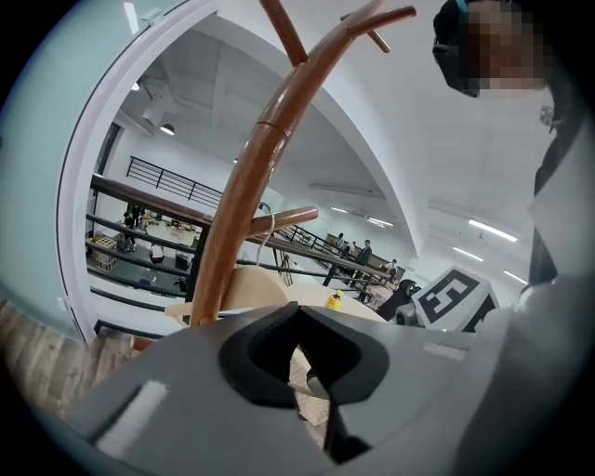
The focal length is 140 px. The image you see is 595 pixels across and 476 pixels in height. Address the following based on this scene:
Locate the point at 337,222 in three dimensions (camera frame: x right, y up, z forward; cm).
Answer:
(227.6, 75.8, 789.5)

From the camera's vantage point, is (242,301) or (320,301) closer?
(242,301)

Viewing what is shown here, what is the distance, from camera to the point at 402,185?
1.95 meters

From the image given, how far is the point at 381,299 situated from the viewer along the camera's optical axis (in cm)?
177.9

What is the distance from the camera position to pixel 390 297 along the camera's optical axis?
150.9 centimetres

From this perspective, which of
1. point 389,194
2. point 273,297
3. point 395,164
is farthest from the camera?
point 389,194

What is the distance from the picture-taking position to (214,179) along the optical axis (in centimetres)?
517.6

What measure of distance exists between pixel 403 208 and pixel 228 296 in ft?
9.68

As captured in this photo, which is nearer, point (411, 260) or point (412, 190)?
point (412, 190)

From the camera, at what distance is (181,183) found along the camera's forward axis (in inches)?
176.02

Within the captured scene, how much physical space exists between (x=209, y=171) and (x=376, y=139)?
6.04 metres

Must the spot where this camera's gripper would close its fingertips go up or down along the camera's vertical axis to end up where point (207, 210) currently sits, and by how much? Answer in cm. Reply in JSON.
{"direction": "up", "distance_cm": 114.9}

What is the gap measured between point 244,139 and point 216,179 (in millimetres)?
2015

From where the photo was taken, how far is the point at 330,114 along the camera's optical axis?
1031mm

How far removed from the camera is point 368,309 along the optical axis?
1.05 metres

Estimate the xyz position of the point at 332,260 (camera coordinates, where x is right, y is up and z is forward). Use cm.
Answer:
(37.3, -27.5, 150.4)

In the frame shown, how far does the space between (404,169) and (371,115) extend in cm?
126.0

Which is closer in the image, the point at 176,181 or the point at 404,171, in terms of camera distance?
the point at 404,171

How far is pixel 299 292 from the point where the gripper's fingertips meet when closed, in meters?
0.85

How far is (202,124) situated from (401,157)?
614.0 centimetres

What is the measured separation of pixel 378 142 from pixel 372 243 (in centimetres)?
628.0

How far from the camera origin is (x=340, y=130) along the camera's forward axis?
3.907ft

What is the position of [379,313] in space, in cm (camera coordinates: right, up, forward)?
(100.2, -96.4, 146.1)

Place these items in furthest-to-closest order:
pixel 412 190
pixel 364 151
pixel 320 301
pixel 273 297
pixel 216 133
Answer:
pixel 216 133 → pixel 412 190 → pixel 364 151 → pixel 320 301 → pixel 273 297

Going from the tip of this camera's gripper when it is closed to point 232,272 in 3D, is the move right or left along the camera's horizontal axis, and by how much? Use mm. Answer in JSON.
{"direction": "left", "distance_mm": 72}

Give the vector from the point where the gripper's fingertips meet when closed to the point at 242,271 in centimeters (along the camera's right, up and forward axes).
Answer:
(-6.0, 2.1, 1.3)

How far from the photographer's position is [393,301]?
139.4 centimetres
